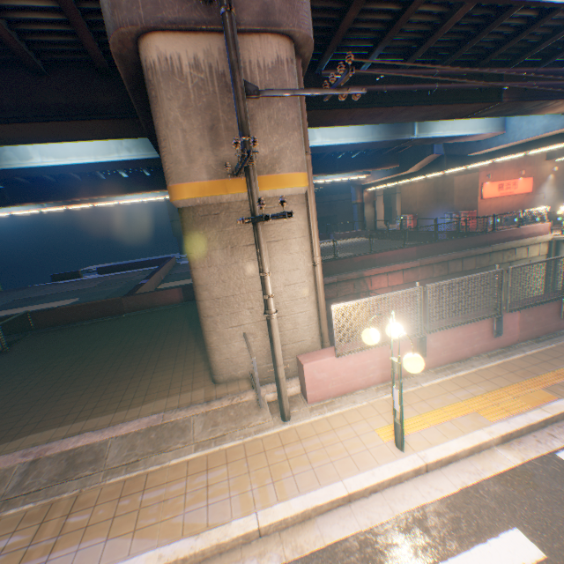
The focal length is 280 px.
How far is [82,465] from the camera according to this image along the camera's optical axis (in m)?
5.26

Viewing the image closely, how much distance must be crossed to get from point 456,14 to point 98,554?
48.3 ft

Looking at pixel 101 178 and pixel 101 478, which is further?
pixel 101 178

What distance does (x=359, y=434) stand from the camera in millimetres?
5301

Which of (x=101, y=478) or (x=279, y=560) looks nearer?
(x=279, y=560)

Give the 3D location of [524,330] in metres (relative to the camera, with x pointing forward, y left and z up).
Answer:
(7.59, -6.54, -1.29)

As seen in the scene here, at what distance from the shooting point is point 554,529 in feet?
11.9

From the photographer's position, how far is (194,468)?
16.5 ft

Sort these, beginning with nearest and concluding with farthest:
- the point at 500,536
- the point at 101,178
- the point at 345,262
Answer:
the point at 500,536 < the point at 345,262 < the point at 101,178

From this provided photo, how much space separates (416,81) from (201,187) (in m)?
10.8

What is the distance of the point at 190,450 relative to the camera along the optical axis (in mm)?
5410

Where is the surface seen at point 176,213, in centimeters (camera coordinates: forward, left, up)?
(4462, 1666, 1081)

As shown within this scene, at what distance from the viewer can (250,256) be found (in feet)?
22.4

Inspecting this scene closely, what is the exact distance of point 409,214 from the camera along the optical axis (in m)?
39.1

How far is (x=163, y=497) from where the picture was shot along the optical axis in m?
4.54

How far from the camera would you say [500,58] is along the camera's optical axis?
11.8 m

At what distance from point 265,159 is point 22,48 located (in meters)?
7.13

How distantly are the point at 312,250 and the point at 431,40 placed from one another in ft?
27.9

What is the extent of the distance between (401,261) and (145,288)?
1675 cm

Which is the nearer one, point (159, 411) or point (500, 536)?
point (500, 536)

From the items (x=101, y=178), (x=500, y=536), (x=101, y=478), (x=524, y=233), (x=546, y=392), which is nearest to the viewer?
(x=500, y=536)

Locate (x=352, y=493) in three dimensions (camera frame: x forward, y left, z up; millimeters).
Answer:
(4250, -1069, -3181)

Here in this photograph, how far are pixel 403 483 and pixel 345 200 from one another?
169 feet
